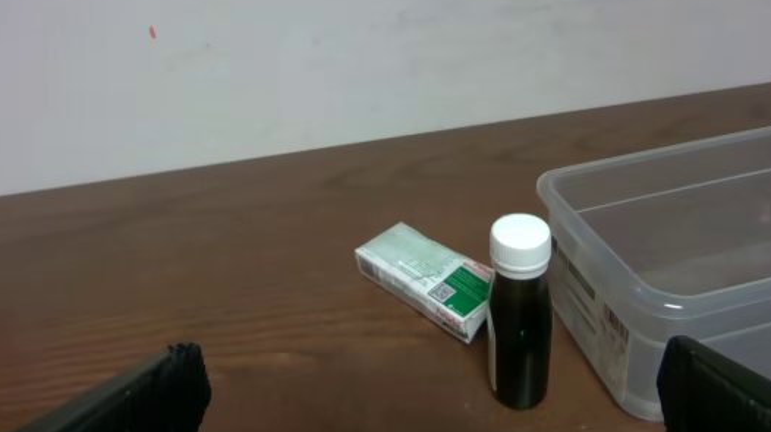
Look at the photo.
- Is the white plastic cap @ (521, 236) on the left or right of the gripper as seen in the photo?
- Right, as far as I can tell.
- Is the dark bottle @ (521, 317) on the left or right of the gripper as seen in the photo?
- Right, as far as I can tell.
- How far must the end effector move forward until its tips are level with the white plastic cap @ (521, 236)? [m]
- 0.125 meters forward.
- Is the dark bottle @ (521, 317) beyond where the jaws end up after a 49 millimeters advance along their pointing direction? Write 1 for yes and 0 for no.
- 1
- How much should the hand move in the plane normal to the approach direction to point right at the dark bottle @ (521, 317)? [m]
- Move the gripper 0.050 meters right and 0.088 meters down.
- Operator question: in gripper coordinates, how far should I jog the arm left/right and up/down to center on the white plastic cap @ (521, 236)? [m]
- It's 0.048 meters right and 0.046 meters down.
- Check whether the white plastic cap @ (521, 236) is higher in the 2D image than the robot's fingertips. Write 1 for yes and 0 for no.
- 1.
